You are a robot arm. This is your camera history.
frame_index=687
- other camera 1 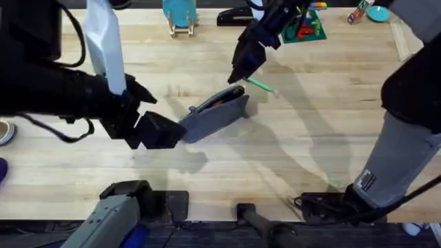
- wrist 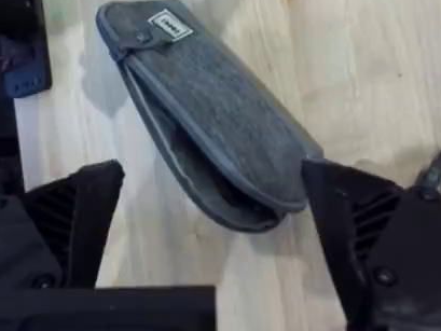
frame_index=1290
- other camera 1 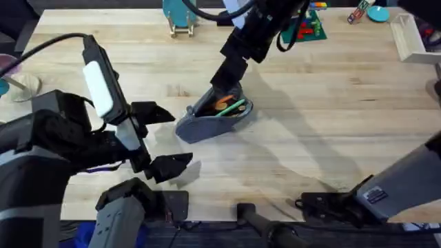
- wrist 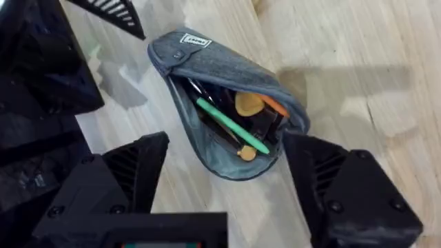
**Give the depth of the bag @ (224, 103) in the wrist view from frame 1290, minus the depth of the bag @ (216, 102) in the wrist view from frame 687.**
58 mm.

